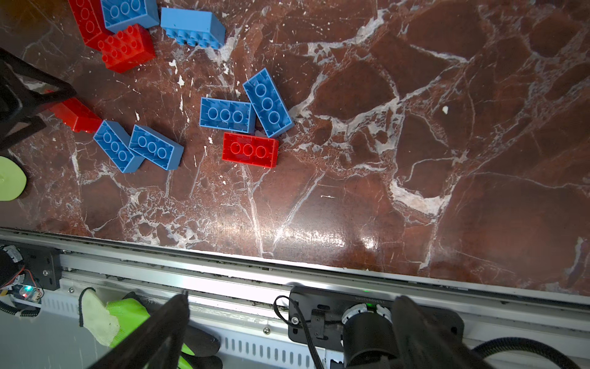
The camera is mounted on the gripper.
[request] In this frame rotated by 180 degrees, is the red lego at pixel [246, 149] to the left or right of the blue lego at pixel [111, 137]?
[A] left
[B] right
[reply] [A] left
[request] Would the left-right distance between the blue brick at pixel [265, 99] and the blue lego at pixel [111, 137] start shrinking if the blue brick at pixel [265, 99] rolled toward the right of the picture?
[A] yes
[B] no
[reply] [B] no
